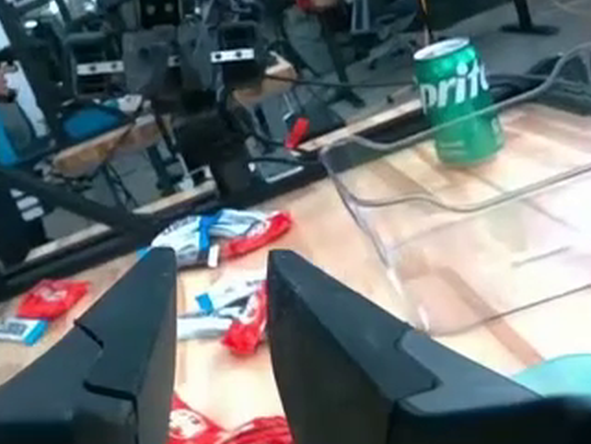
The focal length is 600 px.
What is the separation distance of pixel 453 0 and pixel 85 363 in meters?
4.674

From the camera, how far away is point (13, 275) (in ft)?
2.501

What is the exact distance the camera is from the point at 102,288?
67.9cm

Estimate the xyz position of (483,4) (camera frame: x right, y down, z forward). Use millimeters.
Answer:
(1297, -1539, 4437)

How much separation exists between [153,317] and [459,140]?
596 millimetres

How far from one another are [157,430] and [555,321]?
0.369 meters

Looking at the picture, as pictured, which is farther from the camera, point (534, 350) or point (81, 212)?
point (81, 212)

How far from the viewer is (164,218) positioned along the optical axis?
0.753 m

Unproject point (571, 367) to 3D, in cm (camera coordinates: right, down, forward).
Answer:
(10.9, 5.8, 27.2)

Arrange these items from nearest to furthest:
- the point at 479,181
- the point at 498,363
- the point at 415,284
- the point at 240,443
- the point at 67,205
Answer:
the point at 240,443, the point at 498,363, the point at 415,284, the point at 479,181, the point at 67,205

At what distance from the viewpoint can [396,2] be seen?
395.9 centimetres

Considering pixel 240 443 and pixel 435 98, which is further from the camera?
pixel 435 98

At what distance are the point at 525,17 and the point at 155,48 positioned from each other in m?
4.280

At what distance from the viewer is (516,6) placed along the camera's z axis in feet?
14.346

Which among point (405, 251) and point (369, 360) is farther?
point (405, 251)

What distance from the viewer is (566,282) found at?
1.410 feet

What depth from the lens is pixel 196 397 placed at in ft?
1.429

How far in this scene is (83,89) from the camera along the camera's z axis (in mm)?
537

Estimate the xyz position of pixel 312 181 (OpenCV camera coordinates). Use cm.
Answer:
(1.7, -5.1, 76.6)

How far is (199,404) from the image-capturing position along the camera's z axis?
1.394 ft

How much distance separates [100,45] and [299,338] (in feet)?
1.695

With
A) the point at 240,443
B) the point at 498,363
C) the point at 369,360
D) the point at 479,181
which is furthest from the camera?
the point at 479,181
